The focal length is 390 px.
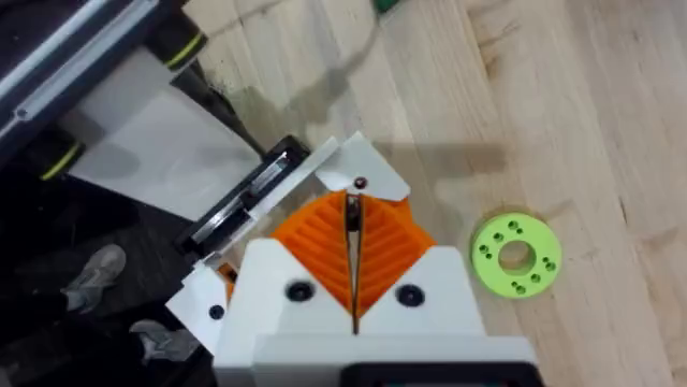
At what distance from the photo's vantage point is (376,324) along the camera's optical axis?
0.400 feet

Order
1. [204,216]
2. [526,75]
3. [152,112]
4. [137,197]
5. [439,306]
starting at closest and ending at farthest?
[439,306]
[152,112]
[137,197]
[204,216]
[526,75]

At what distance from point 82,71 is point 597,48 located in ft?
1.44

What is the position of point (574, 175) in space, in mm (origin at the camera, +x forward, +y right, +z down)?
(408, 236, -13)

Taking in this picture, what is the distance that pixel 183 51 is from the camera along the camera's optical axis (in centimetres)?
14.8

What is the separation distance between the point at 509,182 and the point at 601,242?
0.380 ft

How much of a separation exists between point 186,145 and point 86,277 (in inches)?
59.51

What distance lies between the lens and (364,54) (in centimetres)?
41.4

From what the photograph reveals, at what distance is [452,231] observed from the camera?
427 mm

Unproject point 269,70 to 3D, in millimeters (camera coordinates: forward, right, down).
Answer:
(426, -85, -128)

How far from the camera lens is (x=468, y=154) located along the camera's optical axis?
1.362ft

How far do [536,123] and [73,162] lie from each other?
397 millimetres

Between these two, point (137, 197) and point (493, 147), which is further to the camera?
point (493, 147)

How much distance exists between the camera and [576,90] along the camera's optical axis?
1.306 feet

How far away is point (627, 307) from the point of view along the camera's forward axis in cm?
41.9

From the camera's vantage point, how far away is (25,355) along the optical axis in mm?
1541

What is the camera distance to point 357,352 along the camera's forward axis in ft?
0.36

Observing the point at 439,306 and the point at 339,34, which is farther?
the point at 339,34

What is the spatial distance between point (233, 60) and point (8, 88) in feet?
1.05

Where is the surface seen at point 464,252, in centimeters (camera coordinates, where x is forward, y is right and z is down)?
(42.8, 12.7, 7.0)

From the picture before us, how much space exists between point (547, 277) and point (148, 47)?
1.334ft

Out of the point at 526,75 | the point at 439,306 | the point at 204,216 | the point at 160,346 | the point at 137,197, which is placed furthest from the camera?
the point at 160,346

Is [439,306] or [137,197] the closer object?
[439,306]
